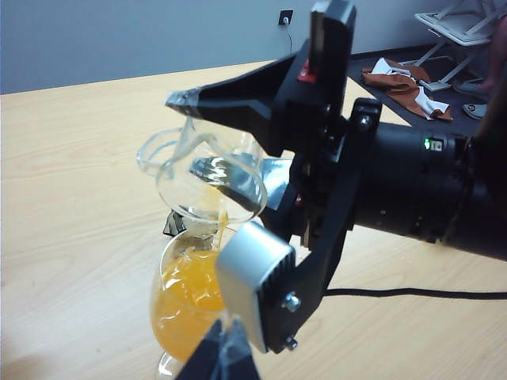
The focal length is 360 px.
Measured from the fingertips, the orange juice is fifteen centimetres away.
